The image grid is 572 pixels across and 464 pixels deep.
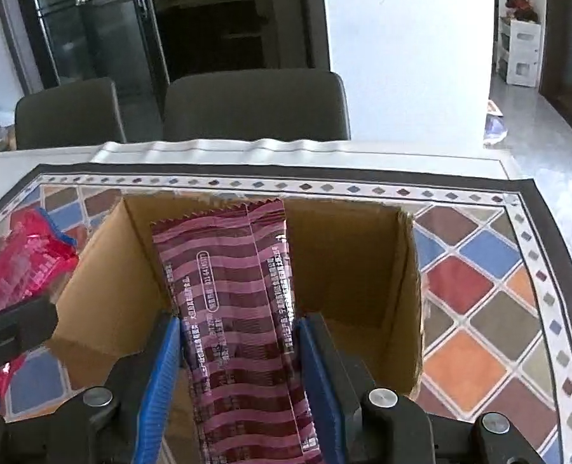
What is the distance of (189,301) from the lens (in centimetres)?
11.8

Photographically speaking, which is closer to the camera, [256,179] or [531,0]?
[256,179]

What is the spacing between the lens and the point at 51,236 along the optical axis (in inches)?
5.42

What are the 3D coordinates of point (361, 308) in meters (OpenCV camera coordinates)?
(0.068, 0.069, 0.343)

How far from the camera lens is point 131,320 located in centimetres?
32.9

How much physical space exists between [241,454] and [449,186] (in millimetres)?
529

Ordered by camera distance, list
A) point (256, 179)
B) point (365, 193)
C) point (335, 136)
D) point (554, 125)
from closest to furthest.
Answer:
1. point (365, 193)
2. point (256, 179)
3. point (335, 136)
4. point (554, 125)

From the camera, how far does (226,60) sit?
10.621 feet

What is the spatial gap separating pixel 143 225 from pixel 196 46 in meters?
3.392

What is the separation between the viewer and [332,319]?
36.0 centimetres

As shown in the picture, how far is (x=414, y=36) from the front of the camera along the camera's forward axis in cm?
117.8

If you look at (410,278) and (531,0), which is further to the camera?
(531,0)

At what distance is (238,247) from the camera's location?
0.126 m

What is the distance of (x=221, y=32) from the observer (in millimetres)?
3085

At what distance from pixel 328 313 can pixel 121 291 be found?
18.6 cm

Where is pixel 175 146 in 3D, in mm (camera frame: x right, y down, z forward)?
(-211, -166, 723)

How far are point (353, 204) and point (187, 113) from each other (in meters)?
0.564

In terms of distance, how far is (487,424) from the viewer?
2.73 inches

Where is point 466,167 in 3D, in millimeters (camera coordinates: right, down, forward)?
(297, -102, 586)

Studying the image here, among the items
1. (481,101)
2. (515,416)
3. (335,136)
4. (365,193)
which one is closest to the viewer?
(515,416)

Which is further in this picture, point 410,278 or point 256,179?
point 256,179

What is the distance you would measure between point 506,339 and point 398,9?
116.6cm

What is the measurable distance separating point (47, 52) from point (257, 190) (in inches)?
67.67
